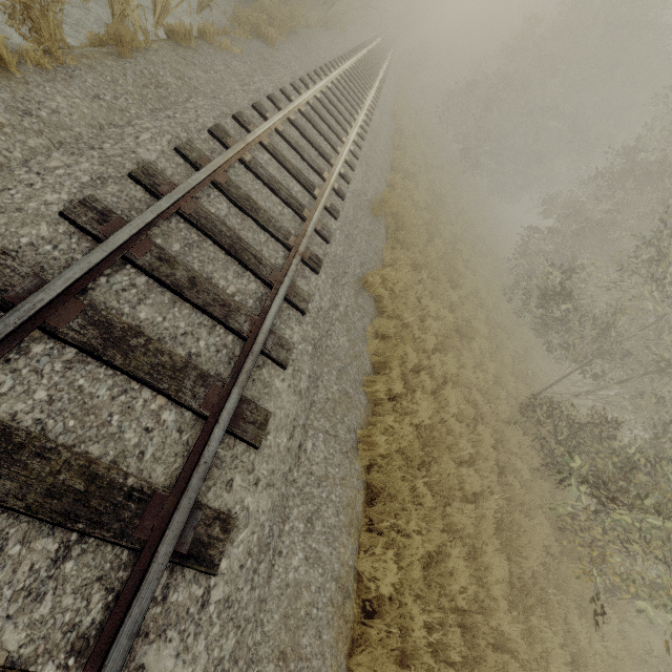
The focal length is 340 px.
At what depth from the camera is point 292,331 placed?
428cm

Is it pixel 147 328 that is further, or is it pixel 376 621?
pixel 376 621

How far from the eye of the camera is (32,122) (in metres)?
3.29

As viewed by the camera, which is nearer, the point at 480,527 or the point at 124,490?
the point at 124,490

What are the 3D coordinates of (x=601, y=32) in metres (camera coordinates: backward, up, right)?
(-20.27, 18.33, 15.99)

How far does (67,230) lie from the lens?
289cm

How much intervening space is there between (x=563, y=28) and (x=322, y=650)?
111 ft

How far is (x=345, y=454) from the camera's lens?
4.15 m

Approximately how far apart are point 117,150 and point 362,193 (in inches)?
252

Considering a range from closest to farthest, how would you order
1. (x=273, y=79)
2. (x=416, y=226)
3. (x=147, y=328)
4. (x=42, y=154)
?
1. (x=147, y=328)
2. (x=42, y=154)
3. (x=273, y=79)
4. (x=416, y=226)

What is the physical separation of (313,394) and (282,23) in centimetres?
1258

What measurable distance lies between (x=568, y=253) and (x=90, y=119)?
19.9 metres

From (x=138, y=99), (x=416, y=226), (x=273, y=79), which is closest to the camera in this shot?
(x=138, y=99)

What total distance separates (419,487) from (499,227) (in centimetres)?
3123

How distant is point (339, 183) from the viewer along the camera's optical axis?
7.81 metres

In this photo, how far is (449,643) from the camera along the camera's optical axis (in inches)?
166

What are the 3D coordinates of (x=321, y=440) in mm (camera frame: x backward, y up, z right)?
(-3973, -1235, -168)

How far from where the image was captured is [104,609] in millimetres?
1986

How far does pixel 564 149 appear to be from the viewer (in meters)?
28.5

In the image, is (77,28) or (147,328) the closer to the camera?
(147,328)

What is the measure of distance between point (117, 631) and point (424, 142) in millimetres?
26503

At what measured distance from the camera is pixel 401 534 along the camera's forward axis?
4559 millimetres
